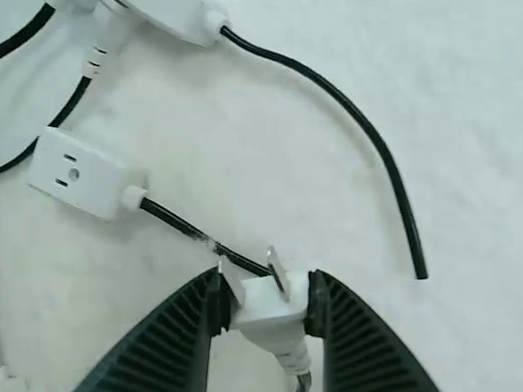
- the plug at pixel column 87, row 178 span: 5.5 cm
